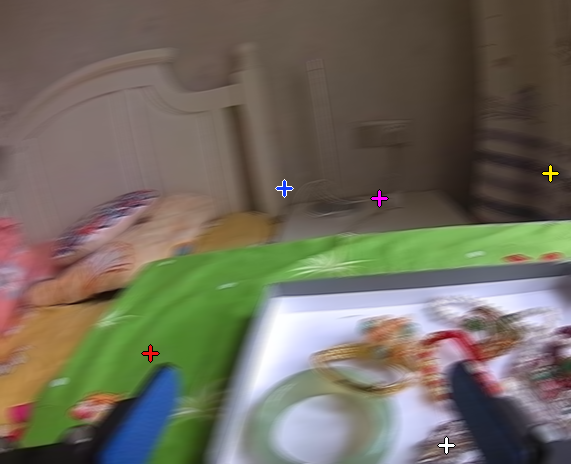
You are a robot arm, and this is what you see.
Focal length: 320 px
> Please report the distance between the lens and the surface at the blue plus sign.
41.9 inches.
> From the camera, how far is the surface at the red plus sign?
9.9 inches.
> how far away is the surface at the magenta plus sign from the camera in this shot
38.6 inches.
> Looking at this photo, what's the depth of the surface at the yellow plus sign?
22.5 inches.
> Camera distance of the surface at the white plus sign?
4.9 inches.
